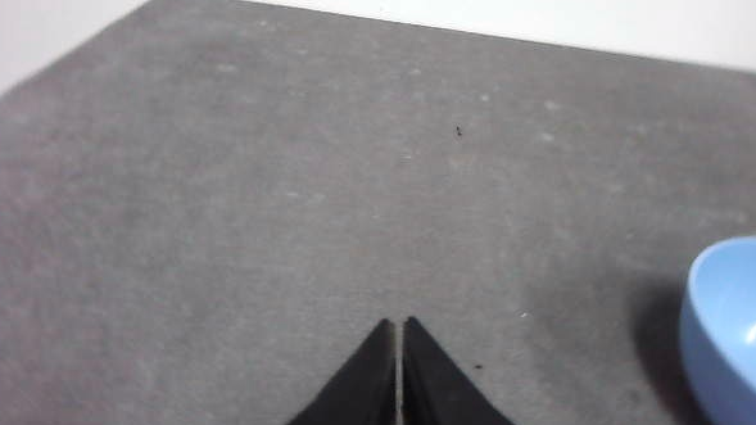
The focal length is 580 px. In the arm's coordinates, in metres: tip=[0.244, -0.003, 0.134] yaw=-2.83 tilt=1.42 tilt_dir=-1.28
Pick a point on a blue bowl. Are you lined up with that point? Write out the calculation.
Blue bowl: at (742, 303)
Where the gripper would land, going straight down: below the image
Error right in the image ~ 0.184 m
Error up in the image ~ 0.137 m
Image right, in the arm's axes = (cos(yaw), sin(yaw)) = (cos(-2.83), sin(-2.83)) = (-0.952, -0.307)
Image up, in the arm's axes = (-sin(yaw), cos(yaw)) = (0.307, -0.952)
Move = error right * image right + error up * image up = 0.184 * (-0.952, -0.307) + 0.137 * (0.307, -0.952) = (-0.133, -0.187) m
Target = tip + move = (0.244, -0.003) + (-0.133, -0.187) = (0.111, -0.190) m
Distance to move = sqrt((-0.133)**2 + (-0.187)**2) = 0.229 m
Lined up (within 0.02 m)? 0.229 >= 0.02, so no
